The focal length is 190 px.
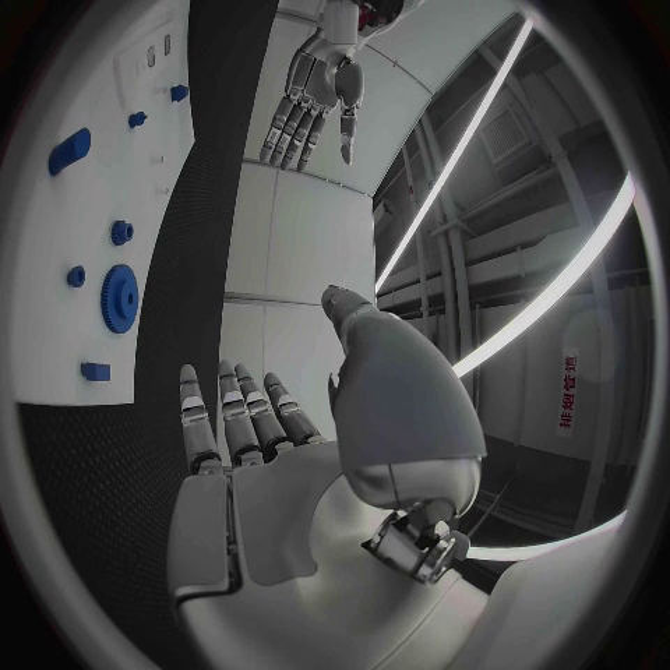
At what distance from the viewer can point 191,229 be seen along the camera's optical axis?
0.350 metres

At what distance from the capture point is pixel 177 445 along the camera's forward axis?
30.8cm

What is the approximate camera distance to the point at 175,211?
253 millimetres

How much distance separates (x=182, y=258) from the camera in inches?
12.70

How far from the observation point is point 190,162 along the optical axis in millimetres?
263

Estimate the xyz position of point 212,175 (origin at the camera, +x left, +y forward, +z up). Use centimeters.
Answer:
(33.9, 40.7, 37.2)

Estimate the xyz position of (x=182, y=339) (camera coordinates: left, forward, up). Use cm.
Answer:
(34.4, 35.9, -0.8)

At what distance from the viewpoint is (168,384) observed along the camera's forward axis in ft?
0.938

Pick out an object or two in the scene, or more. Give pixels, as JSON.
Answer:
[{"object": "gear", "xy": [122, 296]}, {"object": "board", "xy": [70, 225]}]

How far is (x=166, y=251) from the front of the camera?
25.1 cm

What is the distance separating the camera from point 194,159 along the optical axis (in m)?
0.277
